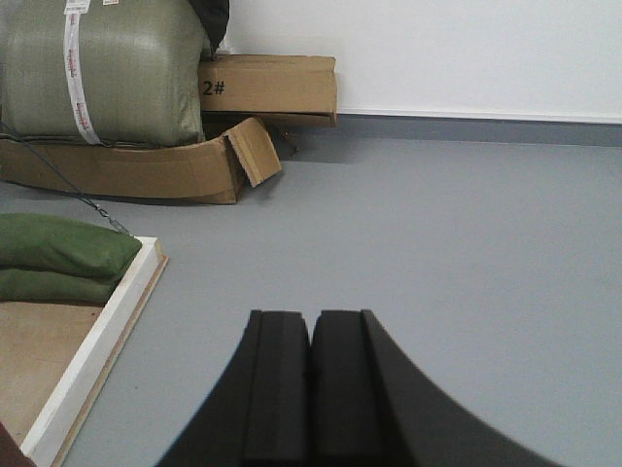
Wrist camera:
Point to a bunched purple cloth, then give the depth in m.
Not in this picture
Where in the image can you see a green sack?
[98, 73]
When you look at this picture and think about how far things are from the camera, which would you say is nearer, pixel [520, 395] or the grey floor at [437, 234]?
Pixel [520, 395]
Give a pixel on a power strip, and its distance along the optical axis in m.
Not in the image
